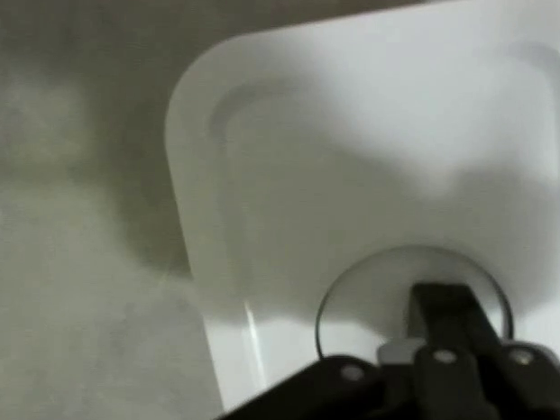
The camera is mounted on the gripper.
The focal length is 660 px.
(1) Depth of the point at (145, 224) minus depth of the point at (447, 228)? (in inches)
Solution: About 6.3 inches
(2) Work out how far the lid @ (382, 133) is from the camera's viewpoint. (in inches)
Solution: About 7.1 inches
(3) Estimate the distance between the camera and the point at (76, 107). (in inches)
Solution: About 13.2 inches
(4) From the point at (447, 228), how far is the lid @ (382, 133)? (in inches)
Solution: About 1.3 inches
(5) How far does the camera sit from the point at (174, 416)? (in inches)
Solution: About 14.9 inches
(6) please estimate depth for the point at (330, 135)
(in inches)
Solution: About 7.2 inches
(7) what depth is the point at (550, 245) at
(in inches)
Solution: About 7.1 inches
